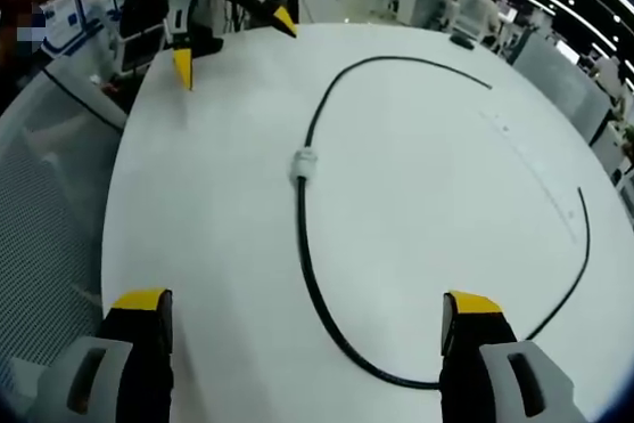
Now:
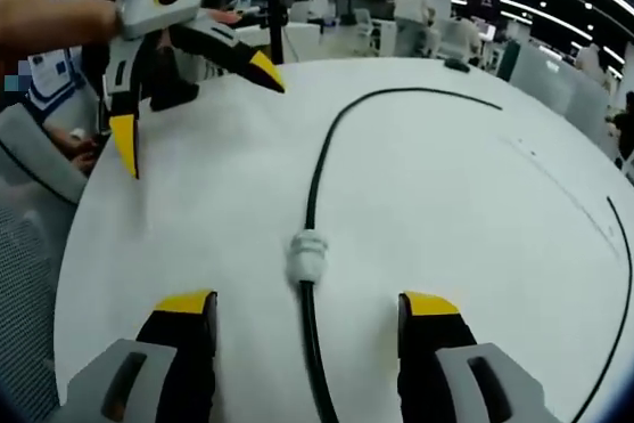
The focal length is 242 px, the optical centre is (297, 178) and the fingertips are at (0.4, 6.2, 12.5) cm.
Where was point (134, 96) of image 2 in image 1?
[190, 36]
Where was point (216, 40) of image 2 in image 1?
out of view
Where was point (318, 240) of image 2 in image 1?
[311, 153]
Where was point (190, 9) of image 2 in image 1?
out of view
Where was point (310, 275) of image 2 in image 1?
[304, 173]
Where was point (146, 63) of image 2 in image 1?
[192, 13]
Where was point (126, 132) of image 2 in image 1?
[186, 60]
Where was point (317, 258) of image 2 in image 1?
[310, 165]
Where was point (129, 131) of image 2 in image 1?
[188, 60]
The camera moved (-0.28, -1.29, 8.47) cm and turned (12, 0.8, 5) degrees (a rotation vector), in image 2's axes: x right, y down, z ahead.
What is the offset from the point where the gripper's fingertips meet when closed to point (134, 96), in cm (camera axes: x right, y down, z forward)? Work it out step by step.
Match in image 1: (190, 36)
Lens distortion: too large to triangulate
Depth by eye: about 15.5 cm
Right of the camera: about -13.1 cm
Down from the camera: about -6.6 cm
Offset = (right, down, depth) - fingertips = (-13.1, -6.6, 15.5) - (0.4, 6.2, 12.5) = (-13.5, -12.8, 3.0) cm
If I closed now, would that point be between the fingertips? no
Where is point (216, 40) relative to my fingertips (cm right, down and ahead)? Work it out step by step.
Match in image 1: out of view, so can't triangulate
Depth by eye: about 20.1 cm
Right of the camera: about -7.9 cm
Down from the camera: about -13.6 cm
Offset = (right, down, depth) - fingertips = (-7.9, -13.6, 20.1) - (0.4, 6.2, 12.5) = (-8.3, -19.8, 7.6) cm
If I closed now, would that point be between the fingertips? no
